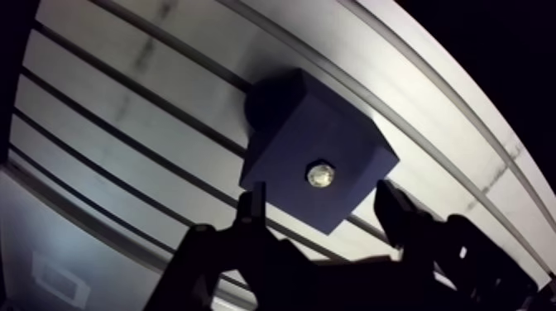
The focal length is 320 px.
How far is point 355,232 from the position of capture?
30.7 cm

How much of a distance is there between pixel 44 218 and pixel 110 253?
0.313 feet

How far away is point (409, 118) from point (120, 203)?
0.290 metres

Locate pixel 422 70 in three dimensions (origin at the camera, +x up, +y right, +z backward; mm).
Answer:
(73, 129, -233)

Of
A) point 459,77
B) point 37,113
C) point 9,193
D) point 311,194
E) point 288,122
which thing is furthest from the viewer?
point 9,193

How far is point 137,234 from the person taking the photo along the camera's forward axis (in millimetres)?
326

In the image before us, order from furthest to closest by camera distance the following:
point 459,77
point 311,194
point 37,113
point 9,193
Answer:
point 9,193 → point 37,113 → point 459,77 → point 311,194

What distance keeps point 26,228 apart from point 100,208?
135 millimetres

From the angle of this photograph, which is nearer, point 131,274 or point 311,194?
point 311,194

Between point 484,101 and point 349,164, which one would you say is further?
point 484,101

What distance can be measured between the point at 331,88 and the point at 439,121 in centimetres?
10.3

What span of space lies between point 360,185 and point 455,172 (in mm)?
148

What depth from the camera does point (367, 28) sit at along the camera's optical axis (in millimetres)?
216

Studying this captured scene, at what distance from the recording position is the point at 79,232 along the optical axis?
314mm

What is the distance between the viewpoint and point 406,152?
262 mm

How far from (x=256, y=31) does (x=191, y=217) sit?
7.35 inches

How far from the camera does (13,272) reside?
1.238 ft

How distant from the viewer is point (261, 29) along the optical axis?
0.727 feet

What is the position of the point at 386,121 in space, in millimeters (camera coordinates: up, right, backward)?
(31, 100, -250)

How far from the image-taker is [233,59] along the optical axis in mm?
233

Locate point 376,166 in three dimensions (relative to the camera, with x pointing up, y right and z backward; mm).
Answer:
(-5, 69, -191)

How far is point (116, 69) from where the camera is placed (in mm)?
239

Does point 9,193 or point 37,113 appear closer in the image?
point 37,113
